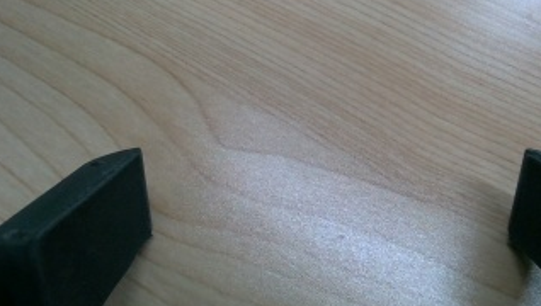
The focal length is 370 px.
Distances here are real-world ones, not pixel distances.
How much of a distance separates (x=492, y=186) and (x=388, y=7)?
0.230ft

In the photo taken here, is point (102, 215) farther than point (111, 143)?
No

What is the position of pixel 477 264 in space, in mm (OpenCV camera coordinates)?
(52, 28, 90)

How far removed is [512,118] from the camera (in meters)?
0.106

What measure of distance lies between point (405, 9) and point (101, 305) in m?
0.124

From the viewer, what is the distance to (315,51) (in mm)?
121

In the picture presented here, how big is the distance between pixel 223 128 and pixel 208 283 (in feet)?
0.142

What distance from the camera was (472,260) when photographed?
9.1cm

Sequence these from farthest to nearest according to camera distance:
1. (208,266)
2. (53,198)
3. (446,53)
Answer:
(446,53) → (208,266) → (53,198)

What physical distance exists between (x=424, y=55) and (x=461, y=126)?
2.8cm

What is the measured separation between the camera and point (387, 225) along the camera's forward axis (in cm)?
9.6

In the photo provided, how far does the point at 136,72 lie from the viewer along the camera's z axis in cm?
12.1

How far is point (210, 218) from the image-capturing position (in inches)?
3.93

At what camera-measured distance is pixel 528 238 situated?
0.254ft

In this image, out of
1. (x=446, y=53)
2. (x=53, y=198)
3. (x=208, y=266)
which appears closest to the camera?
(x=53, y=198)

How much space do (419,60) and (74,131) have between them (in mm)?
109

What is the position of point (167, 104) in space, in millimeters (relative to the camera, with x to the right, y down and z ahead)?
(-31, -15, 115)

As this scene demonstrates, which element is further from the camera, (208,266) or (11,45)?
(11,45)

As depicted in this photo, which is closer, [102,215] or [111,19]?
[102,215]

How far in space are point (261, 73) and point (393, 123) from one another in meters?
0.044

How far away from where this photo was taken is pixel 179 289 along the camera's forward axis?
0.093 metres

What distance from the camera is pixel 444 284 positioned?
0.292ft

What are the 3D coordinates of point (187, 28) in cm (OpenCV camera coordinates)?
(-2.8, -4.3, 12.8)
